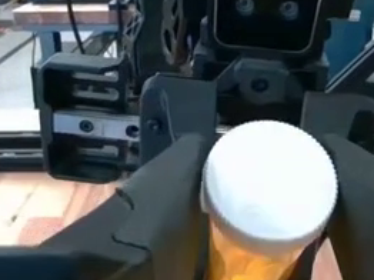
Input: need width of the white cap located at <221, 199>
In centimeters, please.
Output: 2.5
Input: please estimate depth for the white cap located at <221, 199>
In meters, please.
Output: 0.084
